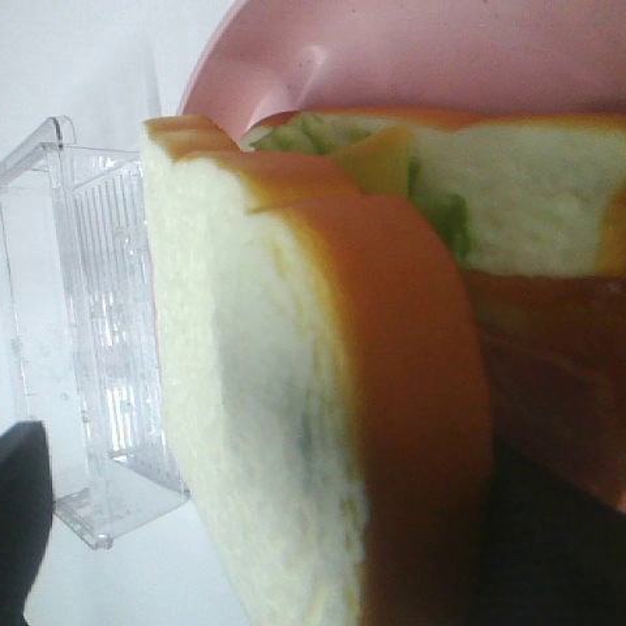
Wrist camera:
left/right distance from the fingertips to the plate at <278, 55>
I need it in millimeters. Just about 20mm right.
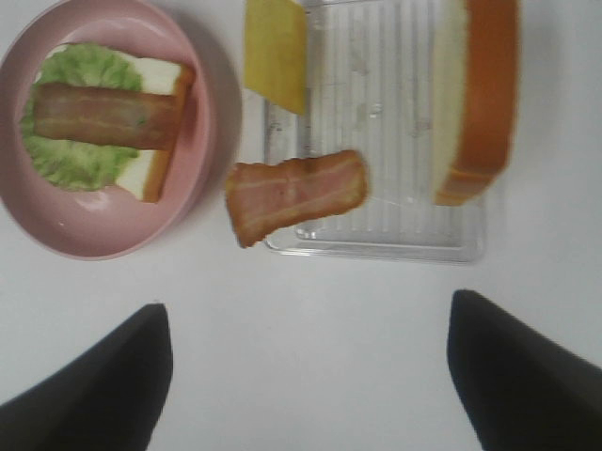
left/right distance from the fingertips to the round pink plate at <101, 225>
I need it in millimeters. Just about 156mm left.
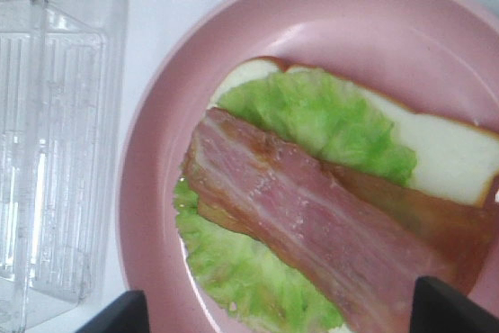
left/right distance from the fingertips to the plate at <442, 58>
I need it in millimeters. Just about 70mm right.
